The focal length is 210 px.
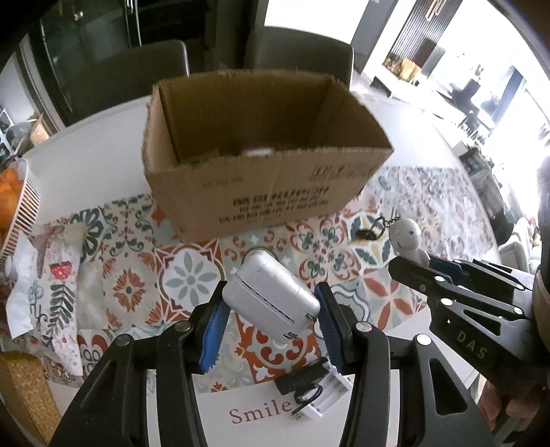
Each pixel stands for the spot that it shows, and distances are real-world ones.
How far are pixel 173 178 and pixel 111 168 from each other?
280mm

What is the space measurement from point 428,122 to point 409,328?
0.74 metres

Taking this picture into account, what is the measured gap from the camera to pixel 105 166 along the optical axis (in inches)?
11.30

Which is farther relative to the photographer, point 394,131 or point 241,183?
point 394,131

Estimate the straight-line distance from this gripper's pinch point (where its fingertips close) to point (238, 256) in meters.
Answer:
0.15

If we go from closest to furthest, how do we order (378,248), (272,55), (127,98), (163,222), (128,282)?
1. (128,282)
2. (163,222)
3. (378,248)
4. (127,98)
5. (272,55)

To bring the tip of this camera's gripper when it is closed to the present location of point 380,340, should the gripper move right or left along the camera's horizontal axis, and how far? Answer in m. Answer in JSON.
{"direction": "right", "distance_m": 0.041}

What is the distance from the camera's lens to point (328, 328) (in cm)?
8.6

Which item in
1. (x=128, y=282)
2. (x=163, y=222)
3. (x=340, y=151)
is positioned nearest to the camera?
(x=340, y=151)

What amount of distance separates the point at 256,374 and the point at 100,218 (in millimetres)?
328

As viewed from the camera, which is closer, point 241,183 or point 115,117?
point 241,183

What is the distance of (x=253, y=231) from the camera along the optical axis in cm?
29.1

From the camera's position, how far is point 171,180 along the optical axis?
0.14m

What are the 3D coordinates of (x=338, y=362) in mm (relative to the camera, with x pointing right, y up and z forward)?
(26, -50, 68)

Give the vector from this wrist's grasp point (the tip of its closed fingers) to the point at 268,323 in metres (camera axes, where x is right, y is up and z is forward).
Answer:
(-0.002, -0.007, -0.037)

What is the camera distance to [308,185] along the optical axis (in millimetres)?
203

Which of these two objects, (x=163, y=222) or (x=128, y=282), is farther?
(x=163, y=222)

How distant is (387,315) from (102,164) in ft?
1.85

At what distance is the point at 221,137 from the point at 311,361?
1.119 feet

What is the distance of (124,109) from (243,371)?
0.58 meters

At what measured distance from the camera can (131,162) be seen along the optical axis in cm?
29.8

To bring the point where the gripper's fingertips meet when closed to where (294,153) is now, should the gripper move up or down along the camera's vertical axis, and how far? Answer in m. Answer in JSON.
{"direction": "up", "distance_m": 0.095}

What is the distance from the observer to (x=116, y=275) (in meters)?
0.23

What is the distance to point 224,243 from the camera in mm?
278

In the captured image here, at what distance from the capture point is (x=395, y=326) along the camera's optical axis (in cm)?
27.3

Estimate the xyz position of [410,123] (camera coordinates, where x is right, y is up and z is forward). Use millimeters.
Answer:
(443, 355, 506)

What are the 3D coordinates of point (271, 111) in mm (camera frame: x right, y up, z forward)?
(-2, 175, 267)
